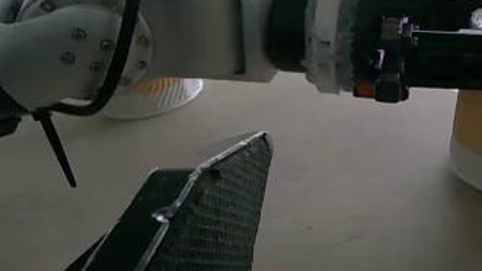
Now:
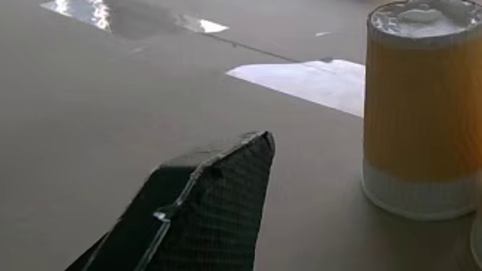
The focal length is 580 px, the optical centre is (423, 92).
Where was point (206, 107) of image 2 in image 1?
hidden
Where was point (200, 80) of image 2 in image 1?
hidden
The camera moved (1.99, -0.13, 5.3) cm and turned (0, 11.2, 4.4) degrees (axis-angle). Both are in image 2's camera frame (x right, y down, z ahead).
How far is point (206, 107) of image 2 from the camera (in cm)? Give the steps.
Same point in image 1: hidden, so can't triangulate
Depth ≈ 36.4 cm
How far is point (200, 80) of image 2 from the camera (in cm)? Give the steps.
Same point in image 1: hidden, so can't triangulate
Depth ≈ 39.7 cm
